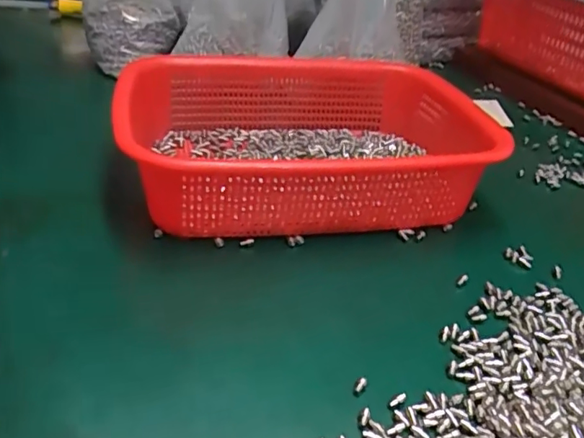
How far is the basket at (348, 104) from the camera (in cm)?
45.2
